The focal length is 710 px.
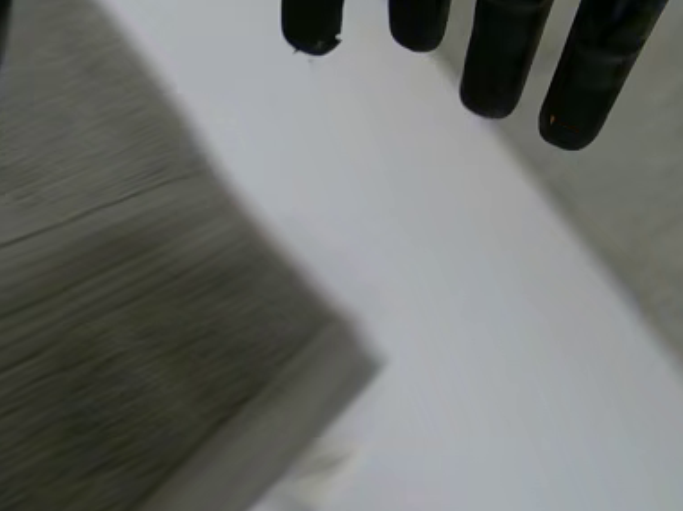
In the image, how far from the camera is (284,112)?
41.2 cm

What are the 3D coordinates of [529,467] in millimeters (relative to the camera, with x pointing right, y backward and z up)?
(99, -377, -112)

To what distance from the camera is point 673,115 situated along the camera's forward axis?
60.0 centimetres

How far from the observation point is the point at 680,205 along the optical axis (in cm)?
61.6

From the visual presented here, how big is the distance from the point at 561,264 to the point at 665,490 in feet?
0.616

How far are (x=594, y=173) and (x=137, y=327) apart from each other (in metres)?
0.499

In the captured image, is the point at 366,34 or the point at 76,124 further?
the point at 366,34

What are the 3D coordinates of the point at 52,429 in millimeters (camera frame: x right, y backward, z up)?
(-86, -202, -52)

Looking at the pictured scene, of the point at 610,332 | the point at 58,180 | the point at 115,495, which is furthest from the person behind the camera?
the point at 610,332

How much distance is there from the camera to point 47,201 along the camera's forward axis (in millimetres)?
250

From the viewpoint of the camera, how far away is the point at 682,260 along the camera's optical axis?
627mm

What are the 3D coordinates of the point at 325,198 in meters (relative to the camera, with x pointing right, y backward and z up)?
(-0.009, -0.386, 0.031)

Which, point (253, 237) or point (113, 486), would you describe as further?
point (253, 237)

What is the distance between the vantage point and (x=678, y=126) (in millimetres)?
601

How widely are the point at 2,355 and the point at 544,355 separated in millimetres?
350

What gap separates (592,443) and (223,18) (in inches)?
13.52

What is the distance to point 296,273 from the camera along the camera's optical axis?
1.088ft

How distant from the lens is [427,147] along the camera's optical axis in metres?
0.529

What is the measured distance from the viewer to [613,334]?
57.9cm

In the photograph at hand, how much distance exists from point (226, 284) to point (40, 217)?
0.081 meters

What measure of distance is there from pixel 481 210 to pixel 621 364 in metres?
0.163

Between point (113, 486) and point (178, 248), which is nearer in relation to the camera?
point (113, 486)

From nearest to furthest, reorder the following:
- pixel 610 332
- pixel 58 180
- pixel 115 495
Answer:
pixel 115 495 < pixel 58 180 < pixel 610 332
